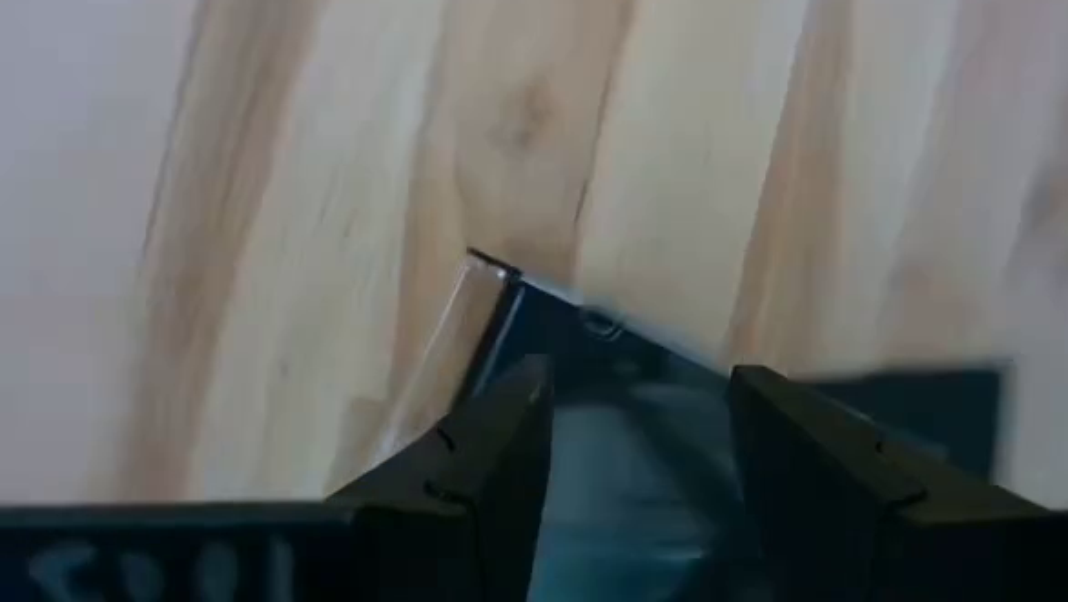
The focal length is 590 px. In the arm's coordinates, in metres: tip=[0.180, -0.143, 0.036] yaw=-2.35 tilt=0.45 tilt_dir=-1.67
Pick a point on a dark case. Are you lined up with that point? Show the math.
Dark case: pixel (620, 400)
Where the gripper would land: (563, 341)
Error right in the picture ≈ 0.015 m
Error up in the picture ≈ -0.017 m
Picture right, in the arm's axes = (cos(yaw), sin(yaw)) = (cos(-2.35), sin(-2.35)) = (-0.703, -0.711)
Picture up, in the arm's axes = (-sin(yaw), cos(yaw)) = (0.711, -0.703)
Move = error right × picture right + error up × picture up = 0.015 × (-0.703, -0.711) + (-0.017) × (0.711, -0.703) = (-0.023, 0.001) m
New position = tip + move = (0.180, -0.143) + (-0.023, 0.001) = (0.157, -0.142) m
Length of the move = √((-0.023)² + 0.001²) = 0.023 m
Lined up (within 0.02 m)? 0.023 ≥ 0.02, so no
